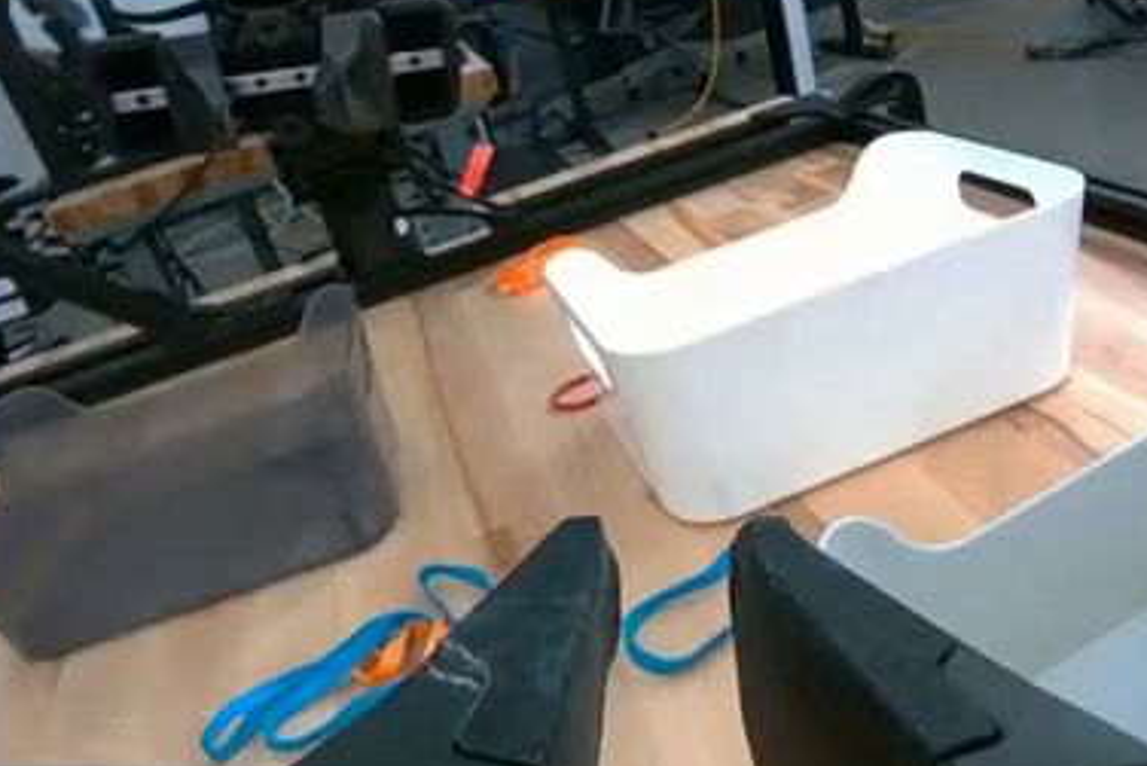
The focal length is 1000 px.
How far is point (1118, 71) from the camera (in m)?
3.554
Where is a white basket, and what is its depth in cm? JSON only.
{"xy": [843, 334], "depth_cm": 35.4}
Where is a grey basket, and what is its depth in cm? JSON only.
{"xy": [178, 495], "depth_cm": 40.0}
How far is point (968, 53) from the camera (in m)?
4.248
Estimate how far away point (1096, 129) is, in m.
3.137
